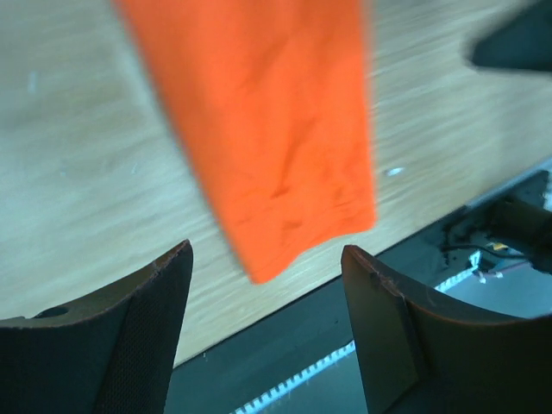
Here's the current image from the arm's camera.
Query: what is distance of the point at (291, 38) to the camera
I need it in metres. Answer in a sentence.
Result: The distance from the camera to the point at (291, 38) is 0.263 m.
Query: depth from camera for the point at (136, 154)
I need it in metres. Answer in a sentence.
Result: The point at (136, 154) has a depth from the camera of 0.246 m.
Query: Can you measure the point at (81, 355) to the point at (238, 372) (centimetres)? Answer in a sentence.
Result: The real-world distance between the point at (81, 355) and the point at (238, 372) is approximately 33.9 cm.
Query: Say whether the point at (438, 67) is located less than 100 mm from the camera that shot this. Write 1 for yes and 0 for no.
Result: 0
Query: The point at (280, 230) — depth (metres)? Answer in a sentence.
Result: The range from the camera to the point at (280, 230) is 0.317 m.
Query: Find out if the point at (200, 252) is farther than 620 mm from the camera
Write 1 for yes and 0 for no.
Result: 0
